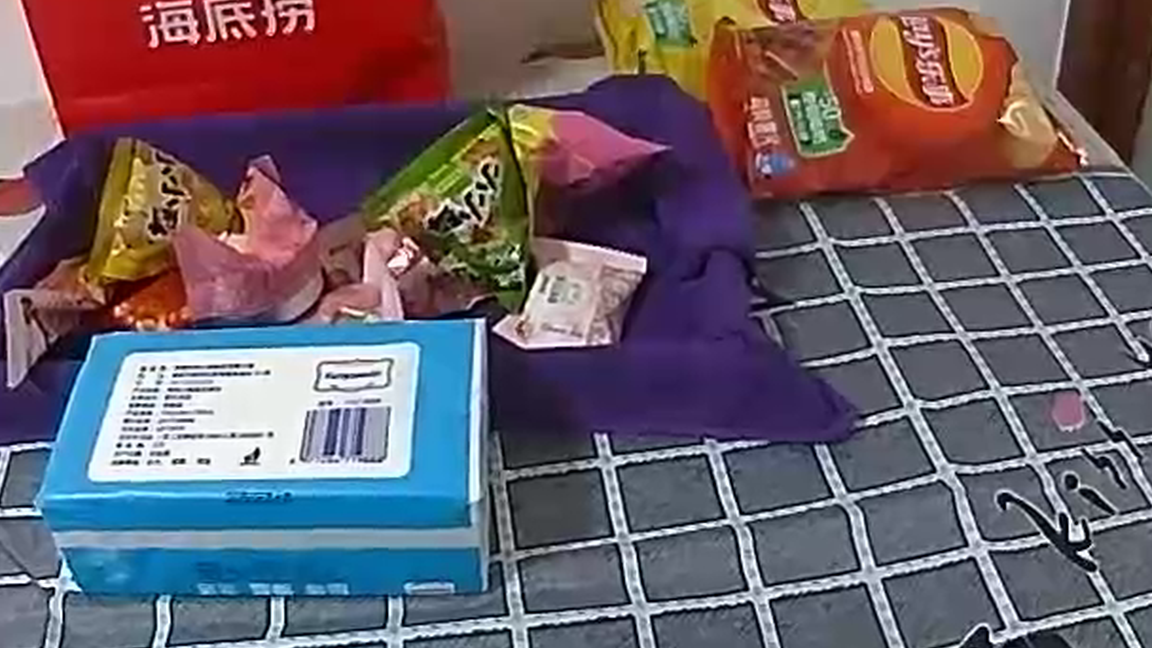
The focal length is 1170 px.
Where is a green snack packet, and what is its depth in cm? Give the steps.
Location: (459, 192)
Edges: (434, 265), (513, 144)
Size in pixels = sqrt((513 - 434)^2 + (265 - 144)^2) = 145 px
Real size: about 6.1 cm
Distance = focal length * real size / size in pixels = 1170 * 6.1 / 145 = 49.2 cm
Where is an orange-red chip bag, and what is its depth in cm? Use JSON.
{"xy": [900, 99], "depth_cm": 56.8}
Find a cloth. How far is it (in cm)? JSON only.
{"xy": [690, 362], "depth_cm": 44.3}
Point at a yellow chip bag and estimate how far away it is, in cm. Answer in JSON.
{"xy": [658, 21], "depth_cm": 63.9}
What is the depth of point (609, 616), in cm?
39.0
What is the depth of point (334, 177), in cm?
61.0
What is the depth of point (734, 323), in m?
0.457
